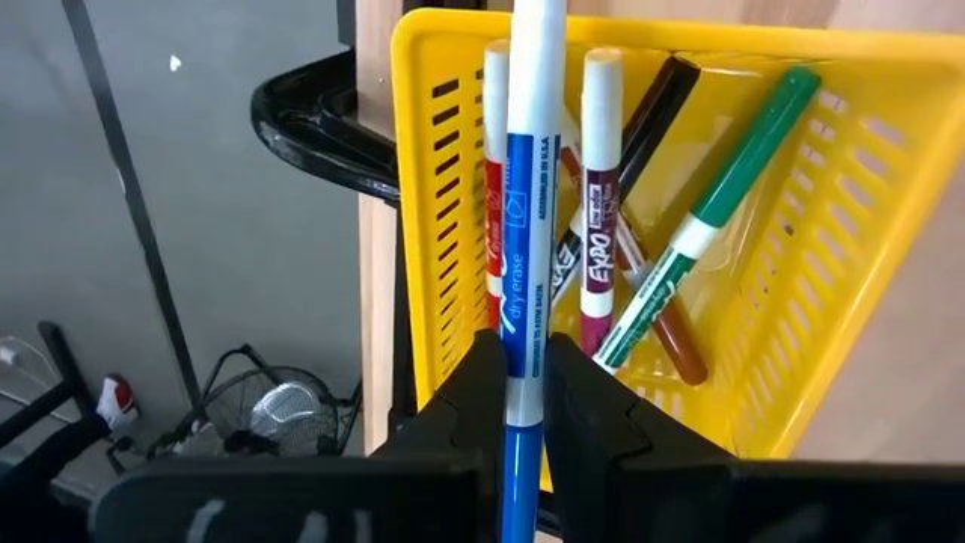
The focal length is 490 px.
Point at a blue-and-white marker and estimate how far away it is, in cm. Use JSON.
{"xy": [537, 47], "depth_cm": 8.5}
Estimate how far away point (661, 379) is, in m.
0.198
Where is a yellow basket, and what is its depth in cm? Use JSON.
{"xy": [781, 288], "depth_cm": 14.1}
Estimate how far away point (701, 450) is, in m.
0.061
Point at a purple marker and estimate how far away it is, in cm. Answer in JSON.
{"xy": [605, 59], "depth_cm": 10.5}
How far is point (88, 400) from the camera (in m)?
2.289
